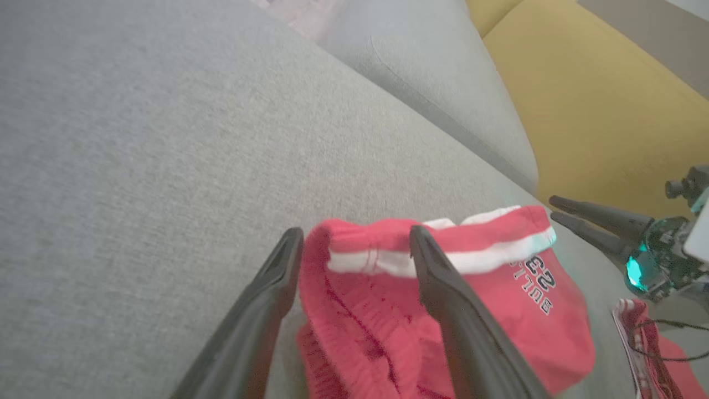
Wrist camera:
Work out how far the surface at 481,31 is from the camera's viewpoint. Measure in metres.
1.391

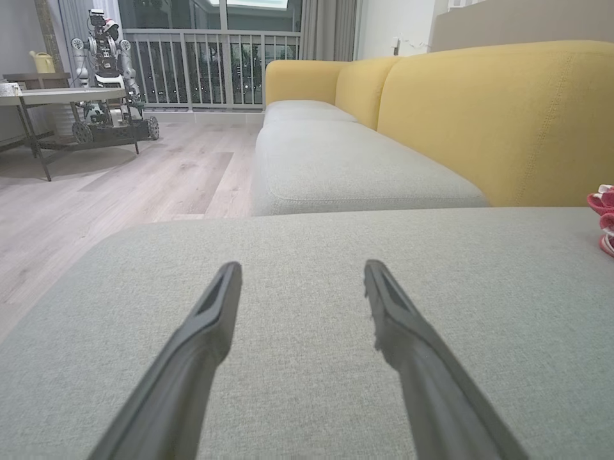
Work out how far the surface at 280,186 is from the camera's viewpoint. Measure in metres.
0.745

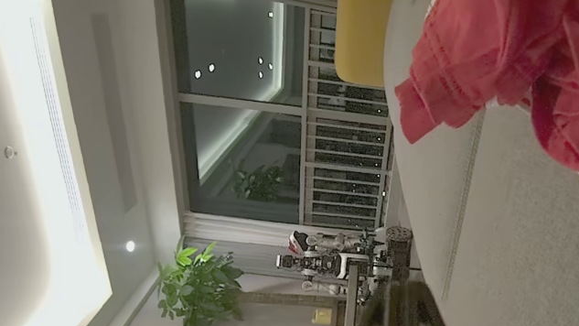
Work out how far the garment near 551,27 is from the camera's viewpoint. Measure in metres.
0.178

